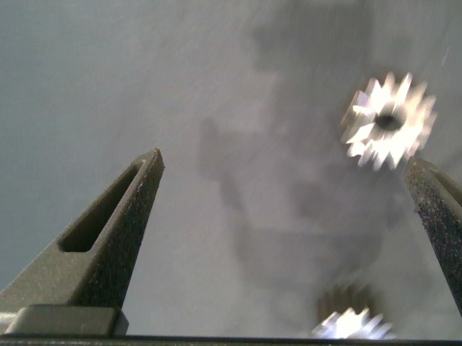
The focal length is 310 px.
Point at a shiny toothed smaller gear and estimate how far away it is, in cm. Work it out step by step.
Position in the image: (389, 116)
Endpoints: (369, 160), (411, 76)
Size in pixels = √((411 - 369)² + (160 - 76)²) = 94 px
True size ≈ 5.1 cm
Distance from the camera = focal length × true size / size in pixels = 310 × 5.1 / 94 = 16.8 cm
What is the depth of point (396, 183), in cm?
19.0
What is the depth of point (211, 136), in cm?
19.6
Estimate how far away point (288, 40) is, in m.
0.167
